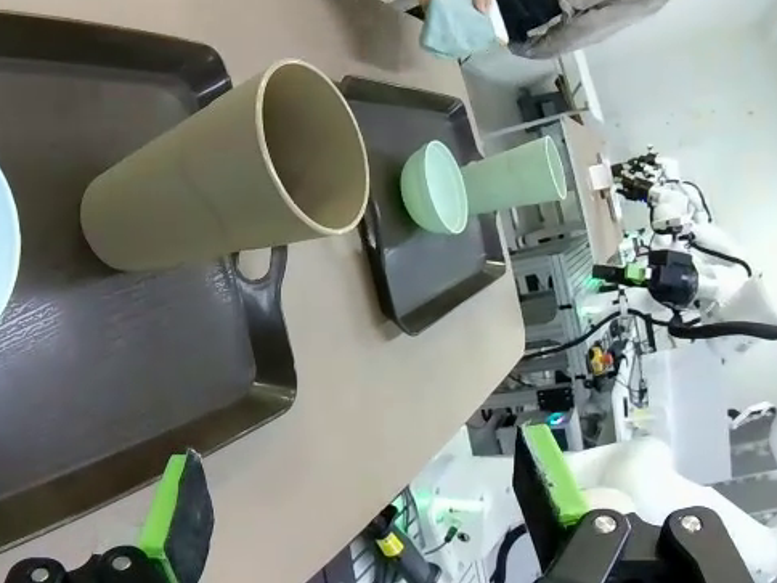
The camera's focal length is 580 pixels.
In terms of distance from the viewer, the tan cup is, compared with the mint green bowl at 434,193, closer.
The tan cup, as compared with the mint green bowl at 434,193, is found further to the left in the image.
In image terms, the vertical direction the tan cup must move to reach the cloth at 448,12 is up.
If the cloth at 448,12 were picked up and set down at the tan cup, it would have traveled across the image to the left.
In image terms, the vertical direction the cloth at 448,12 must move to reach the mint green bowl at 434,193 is down.
